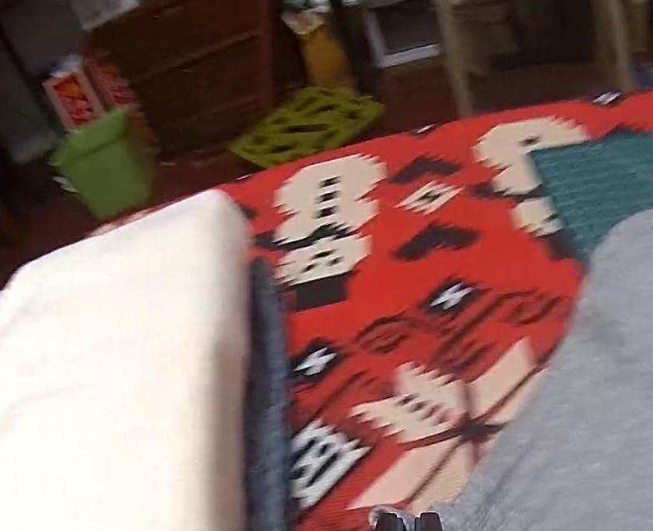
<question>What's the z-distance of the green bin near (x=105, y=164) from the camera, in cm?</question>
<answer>Roughly 161.2cm</answer>
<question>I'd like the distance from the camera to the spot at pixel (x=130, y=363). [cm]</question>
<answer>Roughly 20.5cm</answer>
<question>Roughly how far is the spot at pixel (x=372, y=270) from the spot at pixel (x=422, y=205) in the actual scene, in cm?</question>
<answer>Roughly 5.8cm</answer>
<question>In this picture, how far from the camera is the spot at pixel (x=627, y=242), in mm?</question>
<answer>Roughly 254mm</answer>
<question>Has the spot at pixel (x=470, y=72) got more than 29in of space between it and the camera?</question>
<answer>Yes</answer>
